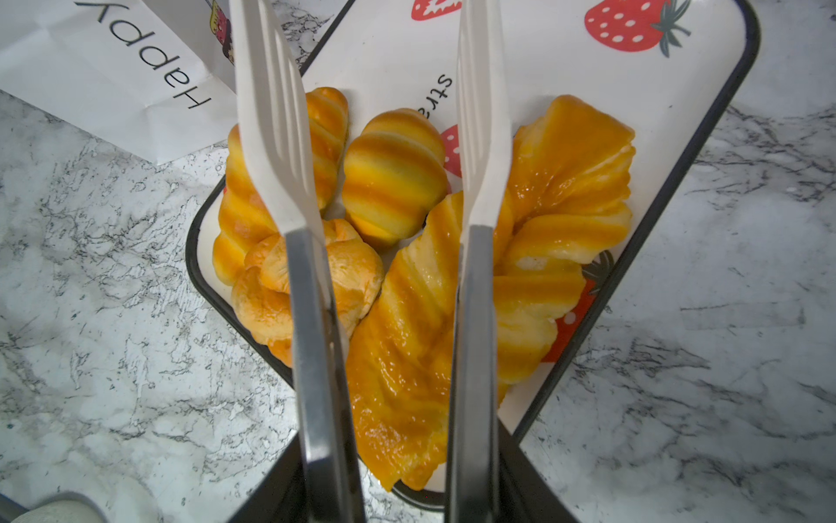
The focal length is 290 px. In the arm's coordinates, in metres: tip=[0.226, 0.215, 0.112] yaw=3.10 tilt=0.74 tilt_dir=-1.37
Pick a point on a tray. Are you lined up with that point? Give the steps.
Tray: pixel (666, 88)
Going straight down, the gripper lands at: (427, 383)
Gap right in the picture ≈ 0.158 m
Gap up in the picture ≈ 0.170 m
Picture right, in the arm's axes = (cos(yaw), sin(yaw)) = (cos(3.10), sin(3.10)) = (-0.999, 0.042)
Picture up, in the arm's axes = (-sin(yaw), cos(yaw)) = (-0.042, -0.999)
Move = gap right * picture right + gap up * picture up = 0.158 * (-0.999, 0.042) + 0.170 * (-0.042, -0.999) = (-0.165, -0.163) m
New position = tip + move = (0.226, 0.215) + (-0.165, -0.163) = (0.061, 0.052) m
Distance to move = sqrt((-0.165)^2 + (-0.163)^2) = 0.232 m
Lined up (within 0.02 m)? 0.232 >= 0.02, so no
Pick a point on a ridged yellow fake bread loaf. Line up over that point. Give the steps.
Ridged yellow fake bread loaf: pixel (396, 177)
Going straight down, the gripper lands at: (427, 383)
Gap right in the picture ≈ -0.014 m
Gap up in the picture ≈ 0.107 m
Picture right, in the arm's axes = (cos(yaw), sin(yaw)) = (cos(3.10), sin(3.10)) = (-0.999, 0.042)
Picture up, in the arm's axes = (-sin(yaw), cos(yaw)) = (-0.042, -0.999)
Move = gap right * picture right + gap up * picture up = -0.014 * (-0.999, 0.042) + 0.107 * (-0.042, -0.999) = (0.009, -0.107) m
New position = tip + move = (0.226, 0.215) + (0.009, -0.107) = (0.235, 0.108) m
Distance to move = sqrt(0.009^2 + (-0.107)^2) = 0.107 m
Lined up before the move (within 0.02 m)? 0.107 >= 0.02, so no
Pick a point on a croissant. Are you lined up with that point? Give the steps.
Croissant: pixel (564, 216)
Going straight down, the gripper lands at: (427, 383)
Gap right in the picture ≈ 0.075 m
Gap up in the picture ≈ 0.079 m
Picture right, in the arm's axes = (cos(yaw), sin(yaw)) = (cos(3.10), sin(3.10)) = (-0.999, 0.042)
Picture up, in the arm's axes = (-sin(yaw), cos(yaw)) = (-0.042, -0.999)
Move = gap right * picture right + gap up * picture up = 0.075 * (-0.999, 0.042) + 0.079 * (-0.042, -0.999) = (-0.078, -0.076) m
New position = tip + move = (0.226, 0.215) + (-0.078, -0.076) = (0.148, 0.139) m
Distance to move = sqrt((-0.078)^2 + (-0.076)^2) = 0.109 m
Lined up (within 0.02 m)? 0.109 >= 0.02, so no
